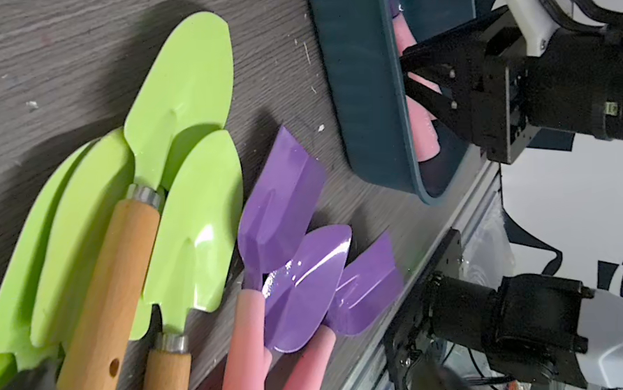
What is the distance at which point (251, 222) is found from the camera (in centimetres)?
28.3

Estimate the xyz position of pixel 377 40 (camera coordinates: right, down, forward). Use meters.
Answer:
(0.040, -0.094, 0.305)

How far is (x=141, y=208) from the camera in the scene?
20.1cm

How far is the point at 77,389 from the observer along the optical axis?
16.8cm

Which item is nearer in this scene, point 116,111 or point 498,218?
point 116,111

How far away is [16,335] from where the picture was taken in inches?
6.68

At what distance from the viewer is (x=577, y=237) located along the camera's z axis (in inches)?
31.99

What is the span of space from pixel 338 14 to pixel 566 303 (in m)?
0.340

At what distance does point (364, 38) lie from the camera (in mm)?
311

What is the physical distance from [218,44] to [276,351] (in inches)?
8.09

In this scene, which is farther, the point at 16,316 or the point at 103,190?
the point at 103,190

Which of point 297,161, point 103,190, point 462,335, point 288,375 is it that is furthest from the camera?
point 462,335

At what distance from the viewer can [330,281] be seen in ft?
1.213

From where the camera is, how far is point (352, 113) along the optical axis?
357 millimetres

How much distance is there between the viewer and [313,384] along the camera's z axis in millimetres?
352

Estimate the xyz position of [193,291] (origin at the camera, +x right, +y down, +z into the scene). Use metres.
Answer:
(-0.066, 0.049, 0.259)

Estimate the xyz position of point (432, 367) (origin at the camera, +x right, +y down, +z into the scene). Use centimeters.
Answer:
(2.2, 3.1, 10.3)

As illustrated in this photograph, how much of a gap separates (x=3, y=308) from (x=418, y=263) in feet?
1.495

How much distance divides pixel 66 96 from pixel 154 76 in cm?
4.0

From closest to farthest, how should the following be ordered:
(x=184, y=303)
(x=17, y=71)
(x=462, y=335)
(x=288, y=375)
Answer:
(x=17, y=71), (x=184, y=303), (x=288, y=375), (x=462, y=335)

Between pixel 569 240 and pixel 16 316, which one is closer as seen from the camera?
pixel 16 316

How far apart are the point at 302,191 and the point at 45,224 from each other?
7.06 inches

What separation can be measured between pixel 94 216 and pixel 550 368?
441 mm
